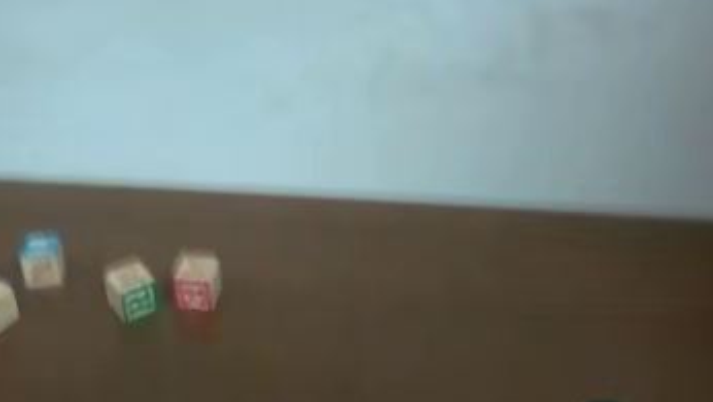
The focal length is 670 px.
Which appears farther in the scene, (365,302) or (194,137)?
(194,137)

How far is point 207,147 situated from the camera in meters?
0.666

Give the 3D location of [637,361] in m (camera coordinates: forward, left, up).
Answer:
(0.508, -0.194, -0.113)

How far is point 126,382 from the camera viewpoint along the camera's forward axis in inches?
17.53

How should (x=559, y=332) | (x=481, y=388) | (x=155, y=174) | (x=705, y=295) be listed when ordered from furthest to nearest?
(x=155, y=174), (x=705, y=295), (x=559, y=332), (x=481, y=388)

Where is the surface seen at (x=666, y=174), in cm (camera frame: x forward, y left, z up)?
(67.7, -28.6, 2.6)

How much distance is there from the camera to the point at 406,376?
0.477 m

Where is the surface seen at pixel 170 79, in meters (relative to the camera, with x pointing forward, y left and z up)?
(0.627, 0.181, 0.118)

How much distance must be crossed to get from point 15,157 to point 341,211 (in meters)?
0.354

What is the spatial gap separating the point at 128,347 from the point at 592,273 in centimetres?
38.7

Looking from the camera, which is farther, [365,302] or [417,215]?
[417,215]

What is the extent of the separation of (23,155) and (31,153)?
0.011 m

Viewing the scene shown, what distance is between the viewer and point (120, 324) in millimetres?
495

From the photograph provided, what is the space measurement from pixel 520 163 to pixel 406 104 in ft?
0.413

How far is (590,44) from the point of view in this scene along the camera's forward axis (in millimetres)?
612

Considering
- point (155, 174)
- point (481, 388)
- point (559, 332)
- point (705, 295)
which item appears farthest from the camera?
point (155, 174)

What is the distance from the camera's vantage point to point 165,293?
1.743ft

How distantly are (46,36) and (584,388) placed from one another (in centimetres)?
54.6

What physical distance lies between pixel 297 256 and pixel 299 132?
0.133 metres

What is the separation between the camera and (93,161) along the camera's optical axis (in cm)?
67.5

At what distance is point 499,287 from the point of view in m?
0.574

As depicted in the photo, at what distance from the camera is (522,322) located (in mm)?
537
